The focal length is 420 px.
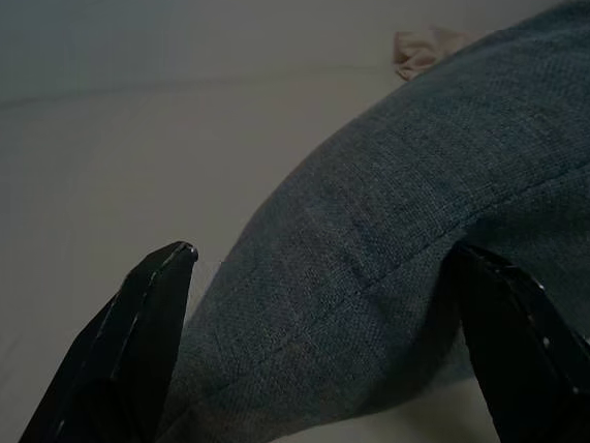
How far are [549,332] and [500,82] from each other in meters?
0.067

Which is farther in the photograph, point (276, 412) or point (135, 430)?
point (276, 412)

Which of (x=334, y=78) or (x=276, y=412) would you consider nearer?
(x=276, y=412)

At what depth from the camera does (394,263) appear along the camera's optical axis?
0.095 metres

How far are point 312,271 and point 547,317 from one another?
48 millimetres

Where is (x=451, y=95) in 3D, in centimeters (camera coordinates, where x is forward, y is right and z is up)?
(11.5, 4.3, 3.5)

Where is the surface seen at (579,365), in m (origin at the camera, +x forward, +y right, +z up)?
(0.069, 0.046, -0.024)

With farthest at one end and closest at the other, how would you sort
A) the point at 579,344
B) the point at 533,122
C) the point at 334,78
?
the point at 334,78
the point at 533,122
the point at 579,344

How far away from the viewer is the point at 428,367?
108 mm

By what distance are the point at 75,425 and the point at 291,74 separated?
85.8cm

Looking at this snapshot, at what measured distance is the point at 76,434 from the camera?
6.2cm

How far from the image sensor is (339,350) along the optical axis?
0.102m

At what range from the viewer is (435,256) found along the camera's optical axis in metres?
0.096

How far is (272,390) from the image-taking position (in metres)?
0.102

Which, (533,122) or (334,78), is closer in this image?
(533,122)

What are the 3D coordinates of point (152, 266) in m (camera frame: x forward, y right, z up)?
(0.090, -0.031, -0.010)

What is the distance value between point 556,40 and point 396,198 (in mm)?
63

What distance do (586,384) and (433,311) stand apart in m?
0.037

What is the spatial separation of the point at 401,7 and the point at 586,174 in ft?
2.910

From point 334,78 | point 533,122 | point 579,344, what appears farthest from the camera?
point 334,78

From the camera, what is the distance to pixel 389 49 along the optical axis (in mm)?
875

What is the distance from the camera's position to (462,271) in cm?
9.7

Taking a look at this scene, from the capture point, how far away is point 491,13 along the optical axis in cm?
89.0
